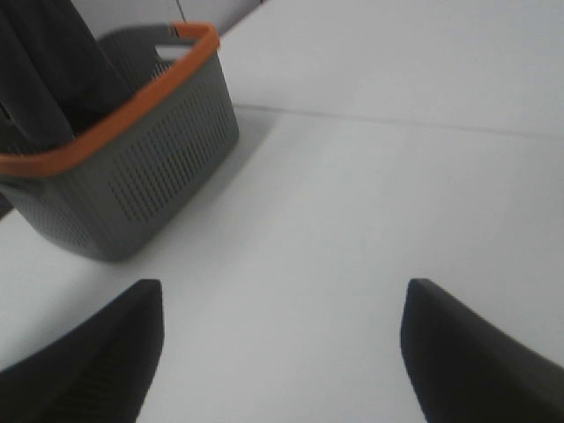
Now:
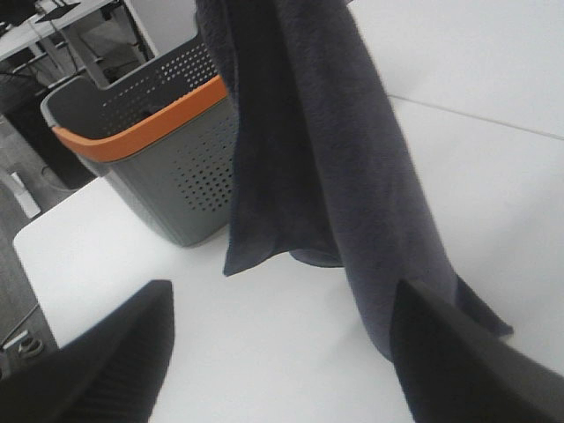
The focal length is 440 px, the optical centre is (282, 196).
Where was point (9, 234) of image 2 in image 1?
out of view
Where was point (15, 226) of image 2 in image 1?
out of view
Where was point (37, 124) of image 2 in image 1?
out of view
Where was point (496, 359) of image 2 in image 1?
on the gripper
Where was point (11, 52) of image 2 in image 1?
out of view
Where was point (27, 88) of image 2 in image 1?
out of view
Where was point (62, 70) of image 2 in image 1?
out of view
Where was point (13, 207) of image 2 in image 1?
out of view
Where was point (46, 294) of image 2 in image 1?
out of view
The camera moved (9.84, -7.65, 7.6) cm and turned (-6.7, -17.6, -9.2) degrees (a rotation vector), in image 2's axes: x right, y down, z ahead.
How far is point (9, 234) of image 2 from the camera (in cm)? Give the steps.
In image 1: out of view, so can't triangulate
Depth ≈ 212.0 cm
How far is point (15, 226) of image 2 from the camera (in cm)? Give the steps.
In image 1: out of view, so can't triangulate
Depth ≈ 215.8 cm
